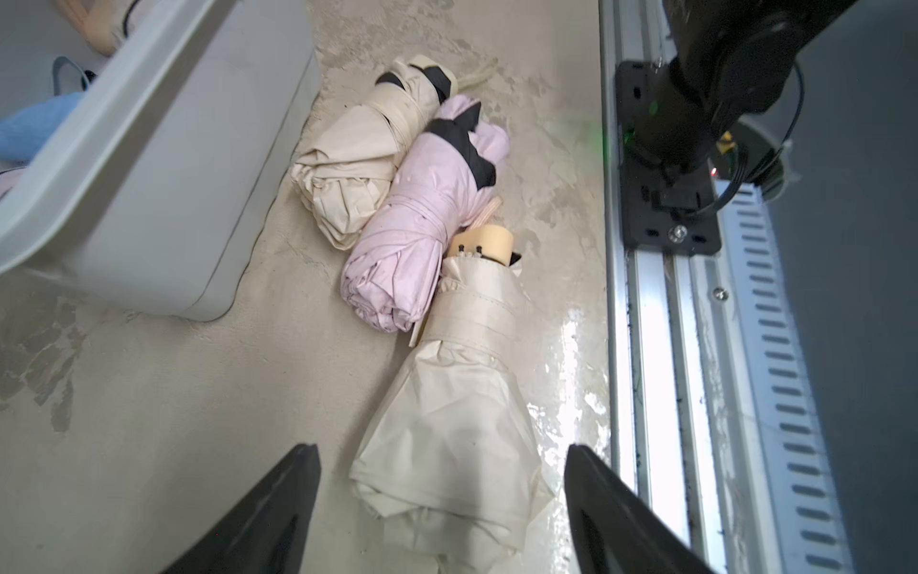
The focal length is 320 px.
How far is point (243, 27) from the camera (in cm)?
20.2
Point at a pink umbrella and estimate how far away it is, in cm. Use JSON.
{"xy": [444, 180], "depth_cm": 21.8}
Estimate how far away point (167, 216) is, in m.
0.170
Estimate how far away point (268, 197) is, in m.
0.268
